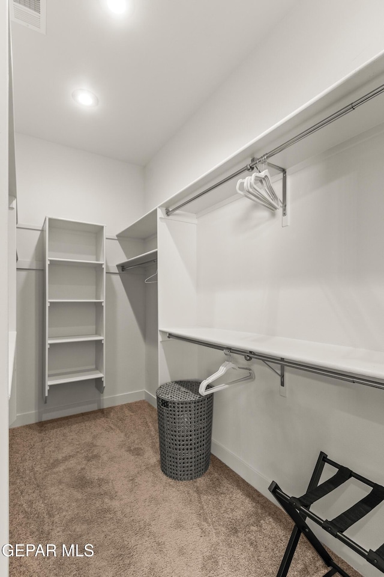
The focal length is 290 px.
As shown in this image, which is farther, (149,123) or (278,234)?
(149,123)

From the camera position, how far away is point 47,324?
259 centimetres

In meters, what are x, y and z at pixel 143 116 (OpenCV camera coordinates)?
(-0.44, -1.53, 2.61)

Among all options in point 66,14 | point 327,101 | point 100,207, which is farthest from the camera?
point 100,207

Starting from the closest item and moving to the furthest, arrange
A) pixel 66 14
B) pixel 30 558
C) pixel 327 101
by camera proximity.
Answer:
pixel 327 101 → pixel 30 558 → pixel 66 14

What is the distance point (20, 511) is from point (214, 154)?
264 cm

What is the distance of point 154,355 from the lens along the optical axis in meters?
3.25

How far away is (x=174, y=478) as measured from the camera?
1916 millimetres

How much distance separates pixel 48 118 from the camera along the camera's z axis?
261cm

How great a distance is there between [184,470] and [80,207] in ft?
8.76

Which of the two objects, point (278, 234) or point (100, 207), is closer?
point (278, 234)

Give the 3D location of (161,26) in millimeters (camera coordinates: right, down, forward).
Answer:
(-186, -1576, 1756)

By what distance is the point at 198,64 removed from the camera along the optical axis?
6.64 ft

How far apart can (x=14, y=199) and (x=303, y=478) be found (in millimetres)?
2374

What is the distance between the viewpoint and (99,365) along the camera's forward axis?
3.02m

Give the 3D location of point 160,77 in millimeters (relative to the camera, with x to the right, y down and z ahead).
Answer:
(-234, -1559, 2158)

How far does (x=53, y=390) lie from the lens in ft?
9.70

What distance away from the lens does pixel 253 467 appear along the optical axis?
6.02 ft

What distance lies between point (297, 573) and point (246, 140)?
230 cm

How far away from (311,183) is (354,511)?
1.44m

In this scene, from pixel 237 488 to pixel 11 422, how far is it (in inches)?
54.1

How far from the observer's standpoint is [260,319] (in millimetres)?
1802
